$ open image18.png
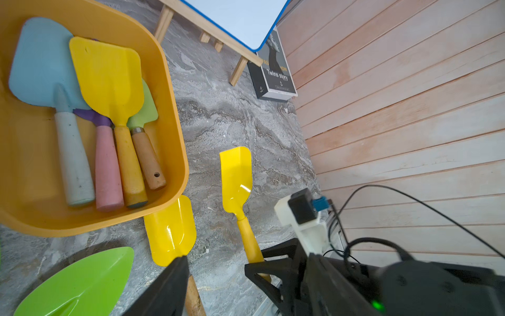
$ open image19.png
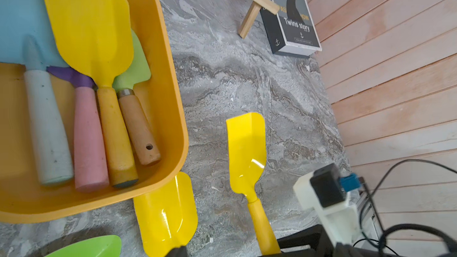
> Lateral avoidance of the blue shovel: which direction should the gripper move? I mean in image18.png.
right
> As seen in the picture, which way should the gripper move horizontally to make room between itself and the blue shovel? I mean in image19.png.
right
